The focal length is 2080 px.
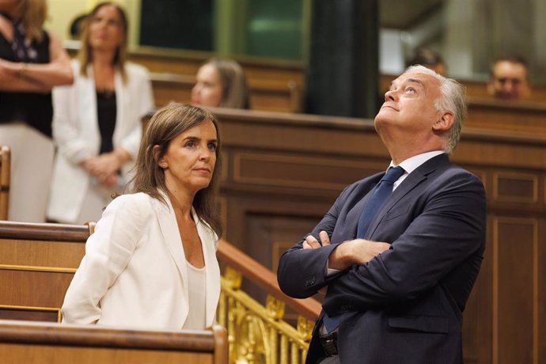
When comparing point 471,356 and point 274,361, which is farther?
point 471,356

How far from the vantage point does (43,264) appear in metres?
7.24

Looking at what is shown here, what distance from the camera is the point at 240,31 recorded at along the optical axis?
23687 millimetres

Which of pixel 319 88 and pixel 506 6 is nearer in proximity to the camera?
pixel 319 88

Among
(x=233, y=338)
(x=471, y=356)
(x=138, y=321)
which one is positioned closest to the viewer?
(x=138, y=321)

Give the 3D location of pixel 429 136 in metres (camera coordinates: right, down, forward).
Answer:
(0.51, -0.15, 6.80)

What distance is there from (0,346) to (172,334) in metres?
0.41

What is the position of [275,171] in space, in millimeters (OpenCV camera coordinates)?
(16, -63, 12320)

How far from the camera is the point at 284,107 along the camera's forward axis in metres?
17.0

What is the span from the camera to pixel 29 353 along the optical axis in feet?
15.9

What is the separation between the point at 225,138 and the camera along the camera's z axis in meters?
12.2

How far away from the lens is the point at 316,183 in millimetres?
12359

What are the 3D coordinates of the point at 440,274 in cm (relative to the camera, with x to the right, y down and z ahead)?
(49, 27, 604)

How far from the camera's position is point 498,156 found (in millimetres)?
12680

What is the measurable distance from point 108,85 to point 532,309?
2.75m

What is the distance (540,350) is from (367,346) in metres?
6.05

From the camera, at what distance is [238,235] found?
1194cm

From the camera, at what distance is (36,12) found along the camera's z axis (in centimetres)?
1020

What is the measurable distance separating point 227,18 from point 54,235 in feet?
53.7

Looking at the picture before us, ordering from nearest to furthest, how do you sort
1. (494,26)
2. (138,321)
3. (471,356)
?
(138,321)
(471,356)
(494,26)

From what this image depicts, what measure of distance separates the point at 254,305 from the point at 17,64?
6.38ft

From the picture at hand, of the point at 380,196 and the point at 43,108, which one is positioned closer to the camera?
the point at 380,196

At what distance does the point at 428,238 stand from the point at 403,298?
207 millimetres
